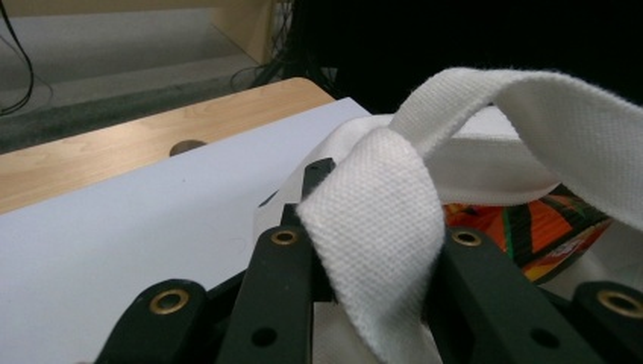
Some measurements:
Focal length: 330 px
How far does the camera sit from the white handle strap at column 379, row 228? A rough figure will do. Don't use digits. Seven centimetres
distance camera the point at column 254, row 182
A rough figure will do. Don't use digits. Thirty-four centimetres
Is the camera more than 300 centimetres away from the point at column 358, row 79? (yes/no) No
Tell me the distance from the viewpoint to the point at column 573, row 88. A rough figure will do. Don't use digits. Eight centimetres
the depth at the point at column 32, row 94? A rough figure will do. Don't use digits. One hundred thirty centimetres
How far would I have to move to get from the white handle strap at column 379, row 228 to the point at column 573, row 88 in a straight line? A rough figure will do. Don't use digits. Six centimetres
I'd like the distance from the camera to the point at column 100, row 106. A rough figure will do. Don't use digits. One hundred thirty-five centimetres
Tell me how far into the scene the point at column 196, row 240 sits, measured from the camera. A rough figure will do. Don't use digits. Twenty-eight centimetres
